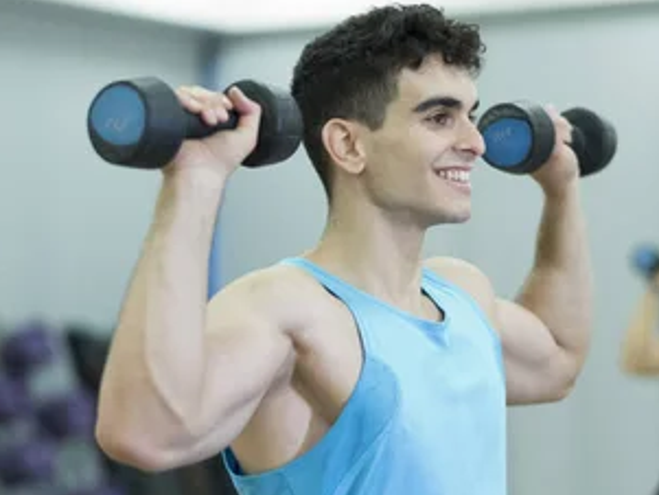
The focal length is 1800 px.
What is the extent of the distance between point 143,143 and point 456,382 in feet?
1.64

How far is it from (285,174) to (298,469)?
7378mm

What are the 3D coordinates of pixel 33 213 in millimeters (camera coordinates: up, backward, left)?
(160, -8615, 1400)

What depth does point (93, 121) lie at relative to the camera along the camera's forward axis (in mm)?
1592

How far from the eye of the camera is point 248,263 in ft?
31.1

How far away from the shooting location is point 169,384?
1590 millimetres

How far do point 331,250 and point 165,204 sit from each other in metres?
0.38

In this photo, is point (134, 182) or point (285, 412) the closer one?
point (285, 412)

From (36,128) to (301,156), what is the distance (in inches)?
49.9

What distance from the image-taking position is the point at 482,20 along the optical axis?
892cm

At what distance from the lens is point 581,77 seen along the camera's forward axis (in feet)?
28.1

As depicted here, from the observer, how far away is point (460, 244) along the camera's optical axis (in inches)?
353

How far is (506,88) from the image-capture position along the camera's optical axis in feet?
28.9

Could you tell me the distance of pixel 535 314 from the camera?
2.24 m

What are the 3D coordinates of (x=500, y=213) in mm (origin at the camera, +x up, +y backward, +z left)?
(164, -8718, -827)

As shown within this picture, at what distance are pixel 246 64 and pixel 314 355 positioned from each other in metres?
7.89

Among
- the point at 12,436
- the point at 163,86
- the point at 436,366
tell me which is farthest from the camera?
the point at 12,436

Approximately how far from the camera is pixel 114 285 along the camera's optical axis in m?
9.10

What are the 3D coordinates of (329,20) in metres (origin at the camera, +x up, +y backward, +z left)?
(1.15, -9.19, 0.00)

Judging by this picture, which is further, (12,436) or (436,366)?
(12,436)

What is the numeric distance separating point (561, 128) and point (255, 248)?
23.7 feet

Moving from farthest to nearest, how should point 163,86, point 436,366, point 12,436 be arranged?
1. point 12,436
2. point 436,366
3. point 163,86

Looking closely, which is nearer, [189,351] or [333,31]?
[189,351]
